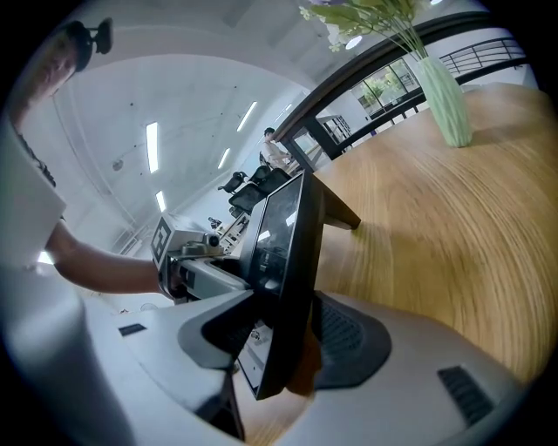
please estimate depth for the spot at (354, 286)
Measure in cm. approx. 10.7 centimeters
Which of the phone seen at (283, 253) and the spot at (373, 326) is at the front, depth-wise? the spot at (373, 326)
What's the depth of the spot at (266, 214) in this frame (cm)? approx. 12.9 centimeters
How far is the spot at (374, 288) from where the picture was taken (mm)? approx. 91 millimeters
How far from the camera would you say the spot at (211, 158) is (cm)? approx. 455.3 centimeters
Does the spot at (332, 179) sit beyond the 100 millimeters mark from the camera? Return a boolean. true
